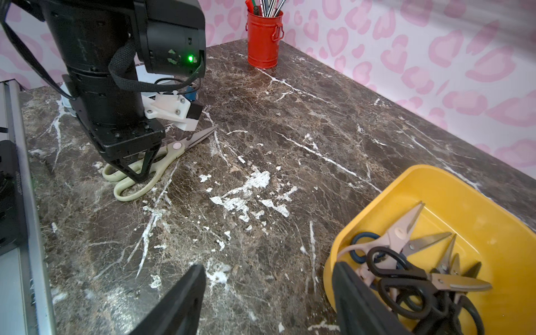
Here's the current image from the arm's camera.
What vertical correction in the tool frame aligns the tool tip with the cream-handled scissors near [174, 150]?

down by 3.1cm

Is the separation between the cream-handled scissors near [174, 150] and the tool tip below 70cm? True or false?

true

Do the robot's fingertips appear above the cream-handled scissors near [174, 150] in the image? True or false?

false

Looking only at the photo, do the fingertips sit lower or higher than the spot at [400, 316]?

higher

